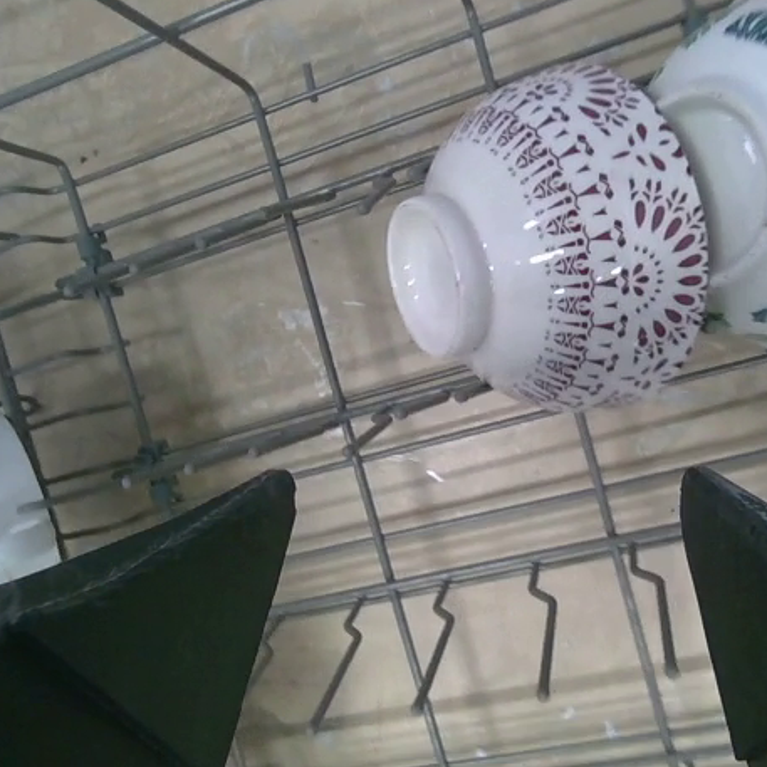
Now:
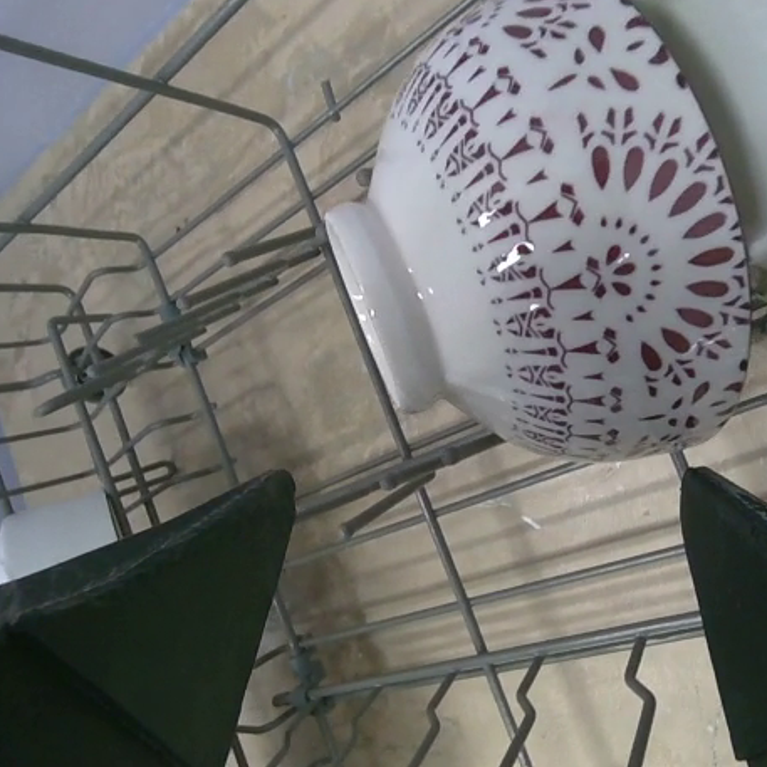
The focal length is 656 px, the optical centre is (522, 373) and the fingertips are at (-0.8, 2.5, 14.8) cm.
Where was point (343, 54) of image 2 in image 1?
[308, 37]
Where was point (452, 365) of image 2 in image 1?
[499, 324]
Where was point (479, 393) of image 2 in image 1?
[511, 347]
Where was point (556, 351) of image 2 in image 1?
[587, 325]
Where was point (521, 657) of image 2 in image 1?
[427, 583]
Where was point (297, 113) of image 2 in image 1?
[249, 78]
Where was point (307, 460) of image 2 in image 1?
[210, 407]
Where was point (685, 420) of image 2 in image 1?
[644, 383]
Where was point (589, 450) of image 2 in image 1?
[575, 398]
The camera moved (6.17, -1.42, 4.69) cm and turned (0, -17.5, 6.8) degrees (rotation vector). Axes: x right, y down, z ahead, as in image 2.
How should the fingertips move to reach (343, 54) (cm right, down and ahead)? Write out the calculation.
Match in image 1: (308, 37)
Lens distortion: small
With the camera's turn undone = (308, 37) rotated by (0, 17.5, -6.8) degrees = (480, 71)
Shift in x = 480 − 343 = 137 px
Pixels from centre = 480 − 522 = -42 px
Depth = (focal length × move right − pixels from centre × move ahead) ÷ shift = (656 × 6.17 − (-42) × 4.69) ÷ 137 = (4047.52 − (-196.98)) ÷ 137 = 4244.5 ÷ 137 = 31.0 cm
Right of the camera ≈ -8.6 cm
Down from the camera ≈ -15.2 cm
Offset = (right, down, depth) − fingertips = (-8.6, -15.2, 31.0) − (-0.8, 2.5, 14.8) = (-7.8, -17.7, 16.2) cm
Between the fingers? no
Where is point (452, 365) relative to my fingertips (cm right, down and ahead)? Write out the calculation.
Match in image 1: (499, 324)
Lens distortion: small
With the camera's turn undone = (499, 324) rotated by (0, 17.5, -6.8) degrees = (697, 313)
Shift in x = 697 − 452 = 245 px
Pixels from centre = 697 − 522 = 175 px
Depth = (focal length × move right − pixels from centre × move ahead) ÷ shift = (656 × 6.17 − 175 × 4.69) ÷ 245 = (4047.52 − 820.75) ÷ 245 = 3226.77 ÷ 245 = 13.2 cm
Right of the camera = (x − centre x) × depth ÷ focal length = (452 − 522) × 13.2 ÷ 656 = -1.4 cm
Down from the camera = (y − centre y) × depth ÷ focal length = (365 − 373) × 13.2 ÷ 656 = -0.2 cm
Offset = (right, down, depth) − fingertips = (-1.4, -0.2, 13.2) − (-0.8, 2.5, 14.8) = (-0.6, -2.7, -1.6) cm
Between the fingers? no
